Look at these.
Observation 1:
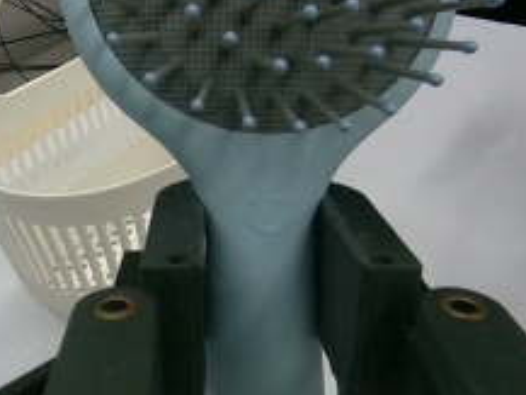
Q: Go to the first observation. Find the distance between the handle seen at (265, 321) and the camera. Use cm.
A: 9.2
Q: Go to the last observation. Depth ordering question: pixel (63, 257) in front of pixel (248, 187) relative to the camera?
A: no
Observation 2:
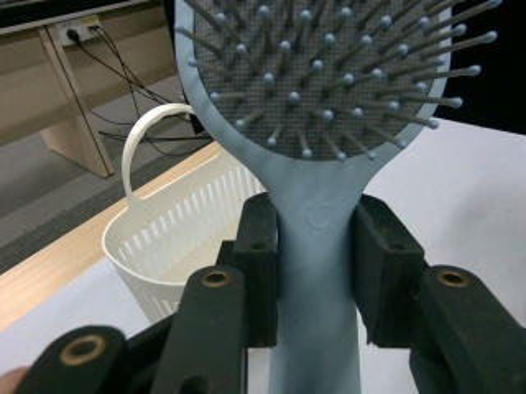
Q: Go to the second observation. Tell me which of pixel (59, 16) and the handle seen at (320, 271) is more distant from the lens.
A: pixel (59, 16)
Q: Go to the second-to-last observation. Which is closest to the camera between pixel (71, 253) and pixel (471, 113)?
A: pixel (71, 253)
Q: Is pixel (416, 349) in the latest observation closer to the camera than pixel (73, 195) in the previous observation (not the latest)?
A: yes
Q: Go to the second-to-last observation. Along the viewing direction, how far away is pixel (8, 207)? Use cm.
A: 21.0
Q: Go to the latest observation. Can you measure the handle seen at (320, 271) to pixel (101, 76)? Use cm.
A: 176.0
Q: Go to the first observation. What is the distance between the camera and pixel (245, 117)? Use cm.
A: 8.1
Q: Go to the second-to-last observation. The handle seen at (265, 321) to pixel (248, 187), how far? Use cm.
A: 2.3
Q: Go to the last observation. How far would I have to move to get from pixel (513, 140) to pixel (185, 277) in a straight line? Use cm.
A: 45.6
